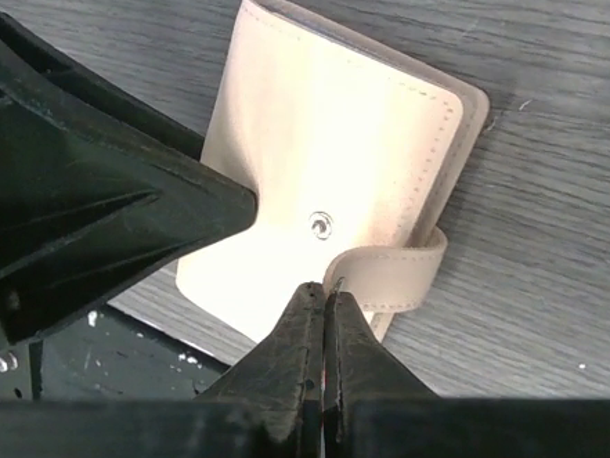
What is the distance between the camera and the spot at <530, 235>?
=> about 6.4 inches
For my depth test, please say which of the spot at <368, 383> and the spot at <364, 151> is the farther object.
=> the spot at <364, 151>
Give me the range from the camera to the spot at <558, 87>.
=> about 5.8 inches
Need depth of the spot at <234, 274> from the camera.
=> about 7.7 inches
